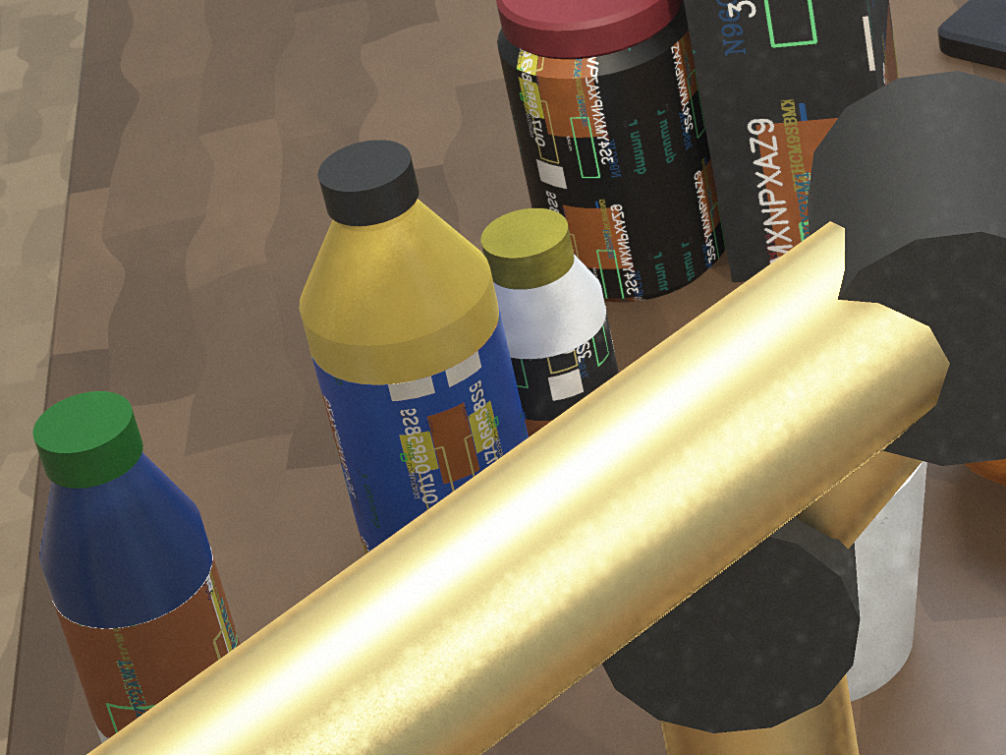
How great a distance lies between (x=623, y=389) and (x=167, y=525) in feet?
0.867

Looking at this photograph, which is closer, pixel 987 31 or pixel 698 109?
pixel 698 109

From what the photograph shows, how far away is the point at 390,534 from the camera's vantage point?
1042mm

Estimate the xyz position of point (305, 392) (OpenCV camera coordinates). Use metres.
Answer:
(-0.074, 0.006, 1.171)

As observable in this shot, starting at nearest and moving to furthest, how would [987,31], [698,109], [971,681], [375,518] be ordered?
[971,681] → [375,518] → [698,109] → [987,31]

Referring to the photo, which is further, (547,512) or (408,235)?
(408,235)

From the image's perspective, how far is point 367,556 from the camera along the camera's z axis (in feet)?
2.255

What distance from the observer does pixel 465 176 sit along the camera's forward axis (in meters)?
1.276

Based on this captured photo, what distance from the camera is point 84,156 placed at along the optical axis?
134.6cm

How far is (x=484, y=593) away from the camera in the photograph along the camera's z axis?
0.671 m

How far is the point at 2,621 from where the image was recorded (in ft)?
7.013

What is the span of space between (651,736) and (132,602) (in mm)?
171

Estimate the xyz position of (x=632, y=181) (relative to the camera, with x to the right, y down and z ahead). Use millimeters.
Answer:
(47, -71, 1143)

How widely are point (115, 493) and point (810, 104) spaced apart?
33.1 centimetres

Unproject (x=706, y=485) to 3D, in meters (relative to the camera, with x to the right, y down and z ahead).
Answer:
(0.045, 0.024, 0.692)

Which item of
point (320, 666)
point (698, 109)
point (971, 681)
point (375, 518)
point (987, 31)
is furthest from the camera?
point (987, 31)

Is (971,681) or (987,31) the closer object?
(971,681)

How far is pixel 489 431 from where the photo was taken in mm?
1024

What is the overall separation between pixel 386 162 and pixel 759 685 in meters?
0.273

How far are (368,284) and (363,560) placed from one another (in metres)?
0.313

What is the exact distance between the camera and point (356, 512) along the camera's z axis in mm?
1054

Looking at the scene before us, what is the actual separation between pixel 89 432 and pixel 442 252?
5.56 inches

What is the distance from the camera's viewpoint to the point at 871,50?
1110 millimetres
